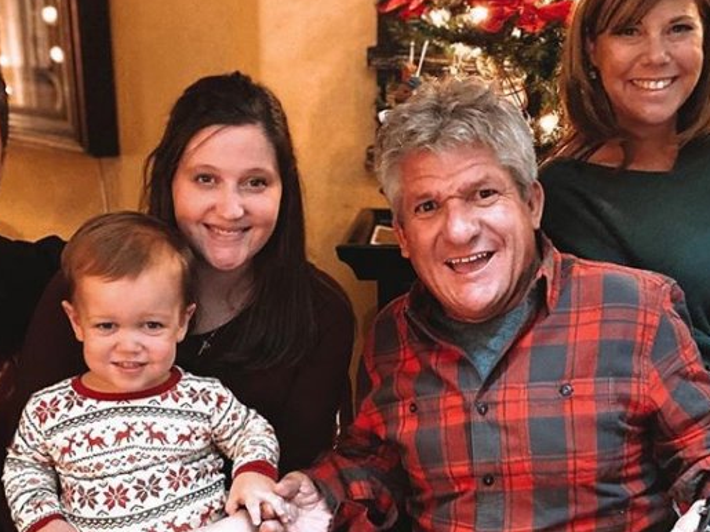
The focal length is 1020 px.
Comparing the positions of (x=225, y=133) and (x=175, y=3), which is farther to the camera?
(x=175, y=3)

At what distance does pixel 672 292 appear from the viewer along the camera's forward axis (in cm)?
148

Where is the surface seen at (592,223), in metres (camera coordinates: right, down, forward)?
(0.38, -0.07, 1.65)

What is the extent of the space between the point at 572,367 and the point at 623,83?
0.48 metres

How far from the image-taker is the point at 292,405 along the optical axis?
1656mm

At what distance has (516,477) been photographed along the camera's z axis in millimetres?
1427

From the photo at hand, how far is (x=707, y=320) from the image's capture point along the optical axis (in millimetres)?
1644

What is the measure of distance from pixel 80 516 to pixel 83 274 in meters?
0.35

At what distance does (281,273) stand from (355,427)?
280mm

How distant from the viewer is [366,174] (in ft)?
7.61

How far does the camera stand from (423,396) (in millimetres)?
1484

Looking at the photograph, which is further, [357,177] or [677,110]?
[357,177]

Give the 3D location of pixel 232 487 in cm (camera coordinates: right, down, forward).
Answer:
(-18, 32, 148)

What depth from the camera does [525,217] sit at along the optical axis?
1457mm

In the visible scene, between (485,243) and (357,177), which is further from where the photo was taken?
(357,177)

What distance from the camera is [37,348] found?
5.41ft

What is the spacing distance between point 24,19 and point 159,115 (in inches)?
20.7

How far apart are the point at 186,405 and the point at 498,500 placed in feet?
1.55

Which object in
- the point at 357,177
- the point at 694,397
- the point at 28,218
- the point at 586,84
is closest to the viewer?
the point at 694,397

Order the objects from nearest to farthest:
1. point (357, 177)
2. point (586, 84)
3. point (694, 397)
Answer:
1. point (694, 397)
2. point (586, 84)
3. point (357, 177)

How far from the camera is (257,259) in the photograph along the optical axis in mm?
1695

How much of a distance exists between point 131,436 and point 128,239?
287 millimetres

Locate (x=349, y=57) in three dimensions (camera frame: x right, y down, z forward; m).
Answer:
(-0.01, -0.46, 2.26)
